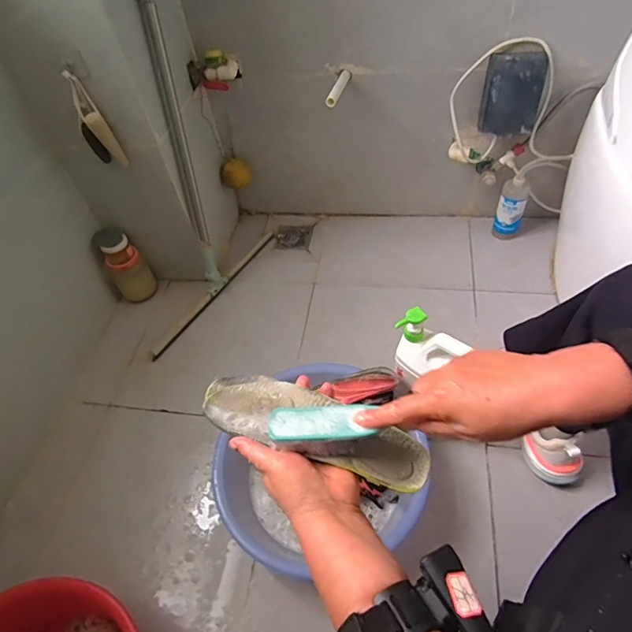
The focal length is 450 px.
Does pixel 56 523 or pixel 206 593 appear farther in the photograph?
pixel 56 523

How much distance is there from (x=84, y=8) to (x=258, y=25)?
349 millimetres

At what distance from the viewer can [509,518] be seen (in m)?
0.77

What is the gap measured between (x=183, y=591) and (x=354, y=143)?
102.8cm

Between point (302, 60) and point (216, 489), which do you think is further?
point (302, 60)

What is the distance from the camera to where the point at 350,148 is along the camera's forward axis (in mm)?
1150

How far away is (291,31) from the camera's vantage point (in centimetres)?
94.3

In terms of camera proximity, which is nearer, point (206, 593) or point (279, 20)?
point (206, 593)

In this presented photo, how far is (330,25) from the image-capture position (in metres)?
0.94

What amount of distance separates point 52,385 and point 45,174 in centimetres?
43.9

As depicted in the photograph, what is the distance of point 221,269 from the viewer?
1164 mm

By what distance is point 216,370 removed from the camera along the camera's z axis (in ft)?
3.38

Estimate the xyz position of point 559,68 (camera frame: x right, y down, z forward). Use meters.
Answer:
(0.511, -0.517, 0.937)

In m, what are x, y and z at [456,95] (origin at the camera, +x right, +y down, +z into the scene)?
(0.318, -0.498, 1.012)

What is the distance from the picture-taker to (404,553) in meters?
0.73

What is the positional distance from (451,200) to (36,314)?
1043 millimetres

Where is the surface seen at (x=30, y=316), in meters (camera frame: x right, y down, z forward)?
(-0.585, 0.001, 0.917)

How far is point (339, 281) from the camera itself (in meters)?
1.13

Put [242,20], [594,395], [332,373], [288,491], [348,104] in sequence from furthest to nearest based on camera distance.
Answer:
[348,104] → [242,20] → [332,373] → [288,491] → [594,395]

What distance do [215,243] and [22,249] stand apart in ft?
1.34

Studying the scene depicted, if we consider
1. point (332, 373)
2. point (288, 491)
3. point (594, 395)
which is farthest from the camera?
point (332, 373)

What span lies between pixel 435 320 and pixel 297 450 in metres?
0.71

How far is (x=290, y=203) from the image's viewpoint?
4.348ft
